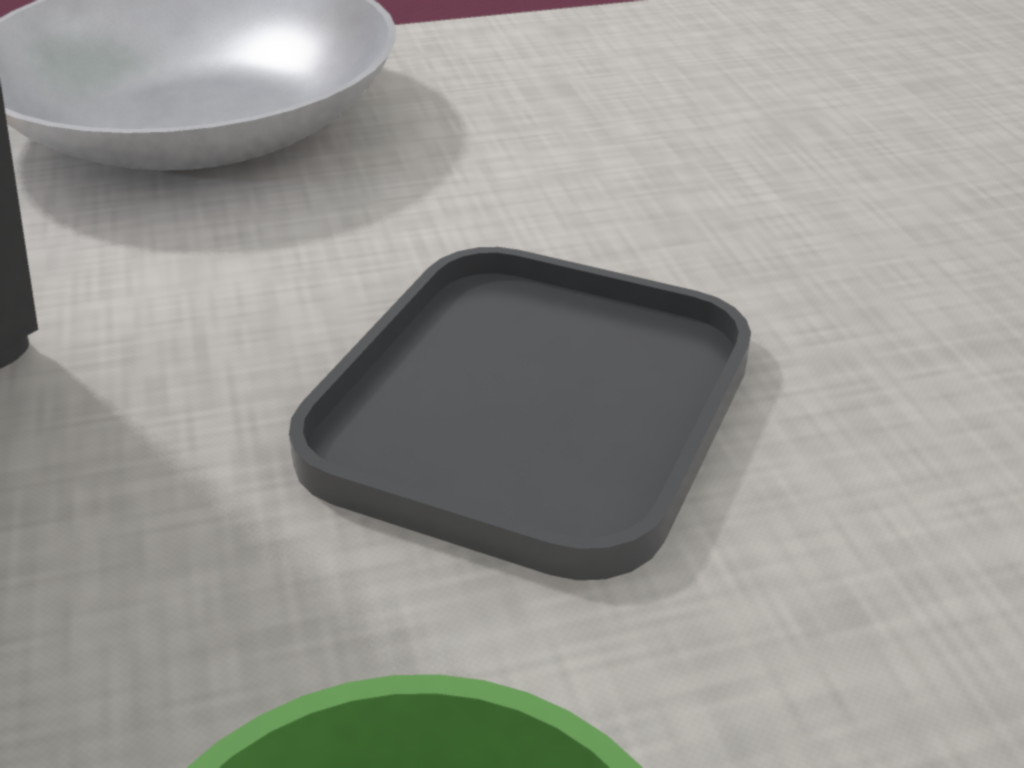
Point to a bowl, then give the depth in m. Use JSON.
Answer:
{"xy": [186, 75], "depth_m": 0.537}

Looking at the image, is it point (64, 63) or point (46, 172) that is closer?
point (46, 172)

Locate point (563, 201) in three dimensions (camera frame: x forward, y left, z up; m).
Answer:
(0.454, -0.020, 0.069)

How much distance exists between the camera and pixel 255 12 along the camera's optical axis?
1.803 feet

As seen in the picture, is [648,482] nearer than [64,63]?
Yes

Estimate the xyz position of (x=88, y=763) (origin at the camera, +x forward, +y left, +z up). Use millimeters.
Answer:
(256, 91, -82)

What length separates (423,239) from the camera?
0.431m

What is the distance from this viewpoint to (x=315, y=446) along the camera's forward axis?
33.5cm

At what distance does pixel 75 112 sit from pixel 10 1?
2.959 meters

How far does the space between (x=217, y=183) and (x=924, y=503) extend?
0.290 meters

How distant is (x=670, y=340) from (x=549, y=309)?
0.136 feet

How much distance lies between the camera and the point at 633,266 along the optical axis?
417 millimetres

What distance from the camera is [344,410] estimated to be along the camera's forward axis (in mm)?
348

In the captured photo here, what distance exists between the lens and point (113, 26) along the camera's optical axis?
0.537m

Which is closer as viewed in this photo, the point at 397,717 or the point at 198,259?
the point at 397,717

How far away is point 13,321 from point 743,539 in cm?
22.5

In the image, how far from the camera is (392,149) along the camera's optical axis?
48.8 centimetres

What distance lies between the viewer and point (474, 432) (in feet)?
1.115
